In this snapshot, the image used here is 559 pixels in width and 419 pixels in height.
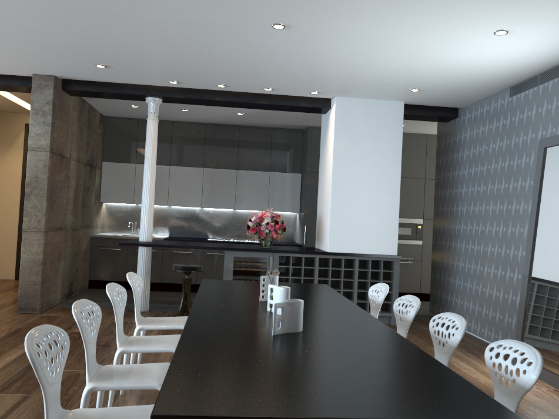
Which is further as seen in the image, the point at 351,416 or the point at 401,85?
the point at 401,85

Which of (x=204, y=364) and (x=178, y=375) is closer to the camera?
(x=178, y=375)

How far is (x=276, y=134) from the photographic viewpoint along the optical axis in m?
9.50

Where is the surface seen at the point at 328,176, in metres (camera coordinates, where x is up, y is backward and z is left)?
(0.45, -7.11, -0.66)

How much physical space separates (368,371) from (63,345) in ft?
4.35

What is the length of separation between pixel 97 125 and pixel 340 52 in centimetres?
520

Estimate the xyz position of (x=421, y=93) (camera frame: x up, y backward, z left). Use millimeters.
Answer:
(1450, -6530, -1780)

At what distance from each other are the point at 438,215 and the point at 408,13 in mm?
4363

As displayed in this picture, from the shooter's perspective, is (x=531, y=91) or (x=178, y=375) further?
(x=531, y=91)

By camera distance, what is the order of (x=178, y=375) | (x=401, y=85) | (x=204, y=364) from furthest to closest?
(x=401, y=85) > (x=204, y=364) > (x=178, y=375)

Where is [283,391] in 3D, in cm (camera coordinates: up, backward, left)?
(-65, -185, -1)

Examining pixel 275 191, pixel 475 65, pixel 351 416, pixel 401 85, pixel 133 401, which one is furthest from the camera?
pixel 275 191

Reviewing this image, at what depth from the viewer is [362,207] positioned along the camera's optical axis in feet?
22.7

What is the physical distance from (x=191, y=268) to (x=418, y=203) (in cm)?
465

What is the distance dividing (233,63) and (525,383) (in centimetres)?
439

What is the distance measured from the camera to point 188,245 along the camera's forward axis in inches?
263

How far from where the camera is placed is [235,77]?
621 centimetres

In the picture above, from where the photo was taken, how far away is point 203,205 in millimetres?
9352

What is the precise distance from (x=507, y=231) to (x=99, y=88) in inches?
212

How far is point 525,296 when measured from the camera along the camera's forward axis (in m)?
5.22

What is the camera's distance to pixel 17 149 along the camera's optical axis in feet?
30.4

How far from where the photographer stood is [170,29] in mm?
4668

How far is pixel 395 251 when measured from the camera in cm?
695
